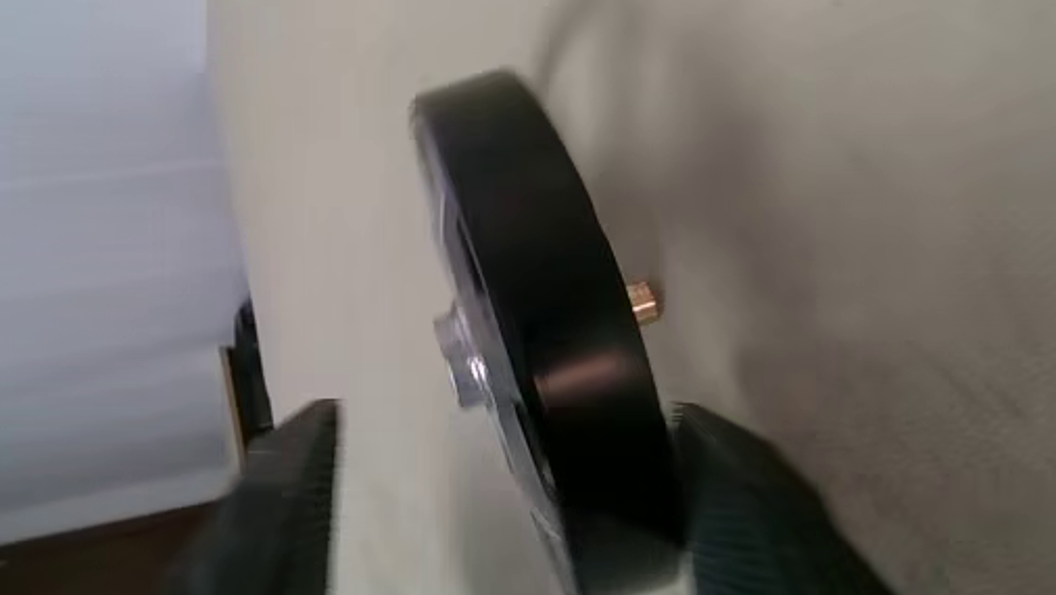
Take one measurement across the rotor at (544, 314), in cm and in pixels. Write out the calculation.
Physical span ≈ 6.2 cm
Edge pixels: (463, 82), (640, 588)
Apparent span = √((640 − 463)² + (588 − 82)²) = 536 px
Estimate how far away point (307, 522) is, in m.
0.078
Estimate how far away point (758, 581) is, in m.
0.073
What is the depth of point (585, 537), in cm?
8.6
